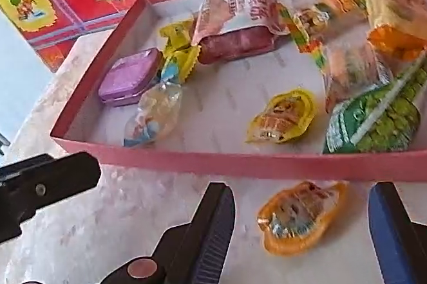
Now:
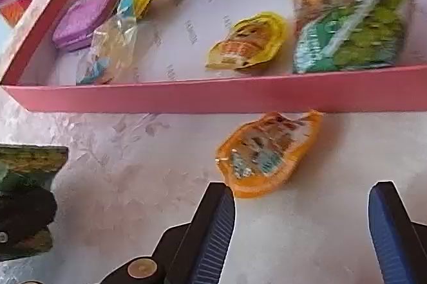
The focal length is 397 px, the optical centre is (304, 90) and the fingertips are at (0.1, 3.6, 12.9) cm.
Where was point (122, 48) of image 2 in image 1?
[167, 112]
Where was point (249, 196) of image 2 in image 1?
[285, 254]
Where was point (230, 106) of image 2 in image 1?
[269, 175]
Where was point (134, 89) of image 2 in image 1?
[182, 155]
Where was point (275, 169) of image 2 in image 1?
[308, 232]
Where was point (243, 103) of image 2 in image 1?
[280, 175]
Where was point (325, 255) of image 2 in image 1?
out of view
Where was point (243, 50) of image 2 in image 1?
[279, 125]
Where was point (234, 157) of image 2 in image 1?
[273, 220]
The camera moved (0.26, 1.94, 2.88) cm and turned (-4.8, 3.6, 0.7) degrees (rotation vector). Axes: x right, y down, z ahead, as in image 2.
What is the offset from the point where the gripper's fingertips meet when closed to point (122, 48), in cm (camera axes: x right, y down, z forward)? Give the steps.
Match in image 1: (167, 112)
Lens distortion: too large to triangulate
Depth ≈ 21.8 cm
Right of the camera ≈ -10.8 cm
Down from the camera ≈ -2.5 cm
From the fingertips = (right, down, depth) - fingertips = (-10.8, -2.5, 21.8) - (0.1, 3.6, 12.9) = (-10.9, -6.1, 8.9) cm
Between the fingers? no
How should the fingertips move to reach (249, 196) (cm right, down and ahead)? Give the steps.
Match in image 1: (285, 254)
Lens distortion: too large to triangulate
Depth ≈ 14.1 cm
Right of the camera = (x - centre x) * depth / focal length = (249 - 304) * 14.1 / 397 = -2.0 cm
Down from the camera = (y - centre y) * depth / focal length = (196 - 90) * 14.1 / 397 = 3.8 cm
From the fingertips = (right, down, depth) - fingertips = (-2.0, 3.8, 14.1) - (0.1, 3.6, 12.9) = (-2.1, 0.2, 1.2) cm
Between the fingers? maybe
